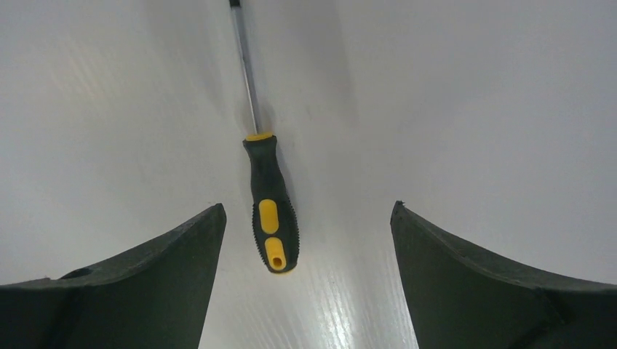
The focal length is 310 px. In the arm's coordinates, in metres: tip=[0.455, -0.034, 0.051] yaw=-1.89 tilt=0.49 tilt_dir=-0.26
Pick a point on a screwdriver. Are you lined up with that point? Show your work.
Screwdriver: pixel (275, 223)
Spot straight below the gripper: (310, 175)
Error right in the picture ≈ -0.019 m
Error up in the picture ≈ -0.021 m
Picture right, in the arm's axes = (cos(yaw), sin(yaw)) = (cos(-1.89), sin(-1.89)) = (-0.314, -0.949)
Picture up, in the arm's axes = (-sin(yaw), cos(yaw)) = (0.949, -0.314)
Move = error right × picture right + error up × picture up = -0.019 × (-0.314, -0.949) + (-0.021) × (0.949, -0.314) = (-0.014, 0.025) m
New position = tip + move = (0.455, -0.034) + (-0.014, 0.025) = (0.441, -0.009) m
Distance to move = √((-0.014)² + 0.025²) = 0.029 m
Lined up (within 0.02 m)? 0.029 ≥ 0.02, so no
